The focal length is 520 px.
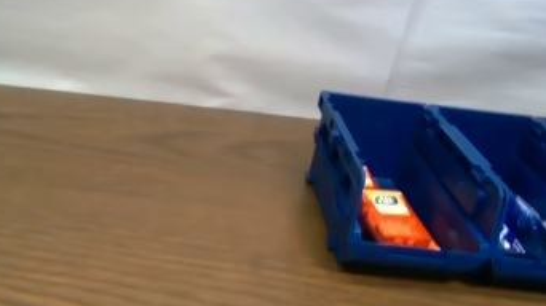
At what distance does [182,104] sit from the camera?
2.002 ft

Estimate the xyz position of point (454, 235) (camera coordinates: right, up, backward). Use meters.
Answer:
(0.130, -0.062, -0.410)

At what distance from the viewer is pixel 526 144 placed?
513 millimetres

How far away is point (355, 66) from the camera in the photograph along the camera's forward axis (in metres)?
0.604

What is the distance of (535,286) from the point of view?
0.421 meters

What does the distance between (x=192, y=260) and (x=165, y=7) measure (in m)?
0.303

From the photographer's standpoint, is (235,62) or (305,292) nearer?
(305,292)

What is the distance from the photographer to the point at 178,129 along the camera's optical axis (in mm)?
553

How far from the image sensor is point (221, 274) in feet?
1.192

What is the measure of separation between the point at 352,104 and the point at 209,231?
179 millimetres

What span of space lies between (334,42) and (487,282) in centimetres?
29.3

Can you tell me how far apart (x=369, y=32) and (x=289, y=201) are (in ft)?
0.736

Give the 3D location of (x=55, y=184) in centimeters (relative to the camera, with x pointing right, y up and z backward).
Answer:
(-18.6, -2.6, -41.8)

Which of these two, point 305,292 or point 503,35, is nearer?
point 305,292

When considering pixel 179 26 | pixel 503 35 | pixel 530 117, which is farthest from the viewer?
pixel 503 35

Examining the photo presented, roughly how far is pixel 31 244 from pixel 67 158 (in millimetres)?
130

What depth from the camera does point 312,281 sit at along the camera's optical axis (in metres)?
0.378

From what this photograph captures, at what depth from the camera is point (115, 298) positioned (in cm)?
31.9

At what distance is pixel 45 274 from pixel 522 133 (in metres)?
0.431

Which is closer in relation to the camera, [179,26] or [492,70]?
[179,26]

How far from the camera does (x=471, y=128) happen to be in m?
0.518

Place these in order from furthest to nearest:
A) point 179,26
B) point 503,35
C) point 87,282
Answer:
point 503,35 > point 179,26 > point 87,282

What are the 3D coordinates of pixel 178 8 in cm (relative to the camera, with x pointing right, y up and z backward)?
(-10.3, 15.4, -55.6)
